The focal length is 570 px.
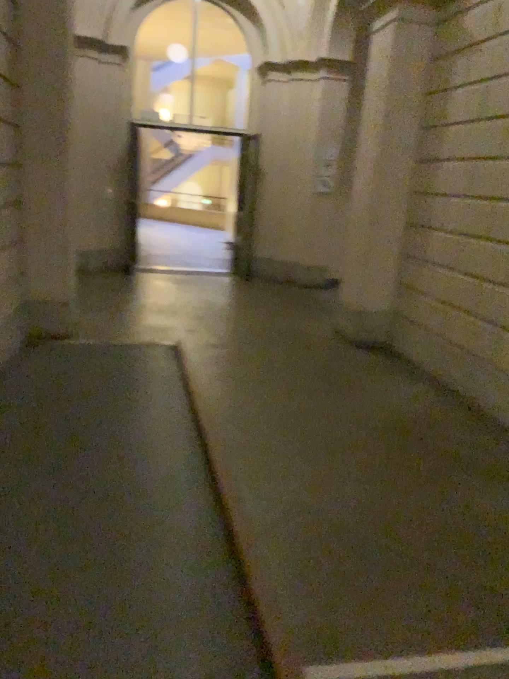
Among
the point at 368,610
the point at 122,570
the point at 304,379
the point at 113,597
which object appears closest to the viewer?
the point at 113,597

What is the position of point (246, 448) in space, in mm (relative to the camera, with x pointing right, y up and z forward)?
(-40, -662, 3246)

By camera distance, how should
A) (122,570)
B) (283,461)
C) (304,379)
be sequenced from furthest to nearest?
(304,379), (283,461), (122,570)

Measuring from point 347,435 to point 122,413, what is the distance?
4.52ft

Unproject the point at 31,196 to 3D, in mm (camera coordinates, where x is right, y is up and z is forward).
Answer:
(-1749, 1070, 4492)

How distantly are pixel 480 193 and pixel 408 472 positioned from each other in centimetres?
219

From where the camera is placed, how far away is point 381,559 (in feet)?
7.75

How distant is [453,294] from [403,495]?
2.13 metres

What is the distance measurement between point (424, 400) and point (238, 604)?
298 cm

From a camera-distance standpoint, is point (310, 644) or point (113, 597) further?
point (310, 644)

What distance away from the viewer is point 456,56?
4.55 m

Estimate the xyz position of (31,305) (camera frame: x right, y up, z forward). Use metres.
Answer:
(-1.83, 0.22, 4.70)

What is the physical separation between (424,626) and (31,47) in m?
4.53

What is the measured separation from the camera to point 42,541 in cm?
183

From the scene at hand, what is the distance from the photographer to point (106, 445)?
2.64 metres

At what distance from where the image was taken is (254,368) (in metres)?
4.60

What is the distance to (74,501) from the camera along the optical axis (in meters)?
2.10

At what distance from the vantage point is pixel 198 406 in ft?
11.8

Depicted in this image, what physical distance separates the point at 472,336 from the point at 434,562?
2224 mm

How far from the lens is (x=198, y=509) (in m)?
2.09

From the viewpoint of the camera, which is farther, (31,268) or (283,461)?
(31,268)

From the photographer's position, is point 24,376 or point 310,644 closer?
point 310,644

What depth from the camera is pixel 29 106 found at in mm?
4324
